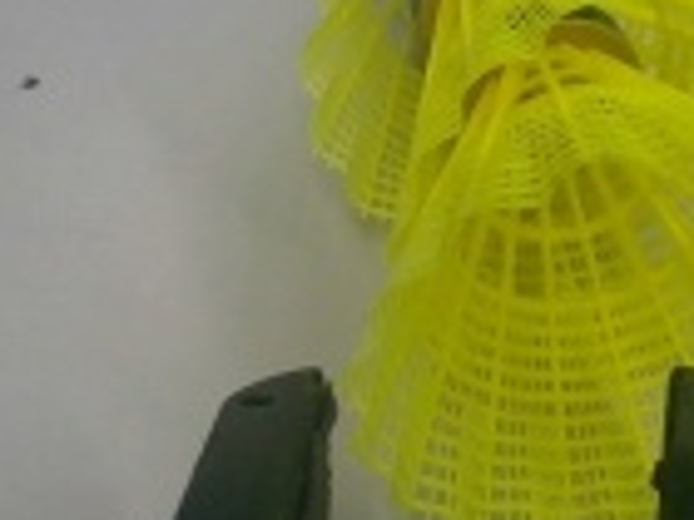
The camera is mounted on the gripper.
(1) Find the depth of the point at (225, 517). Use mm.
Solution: The distance from the camera to the point at (225, 517) is 76 mm.
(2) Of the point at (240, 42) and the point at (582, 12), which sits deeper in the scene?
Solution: Ranking the point at (240, 42) and the point at (582, 12) by depth, the farther comes out as the point at (240, 42).
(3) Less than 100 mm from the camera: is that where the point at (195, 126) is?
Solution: No.
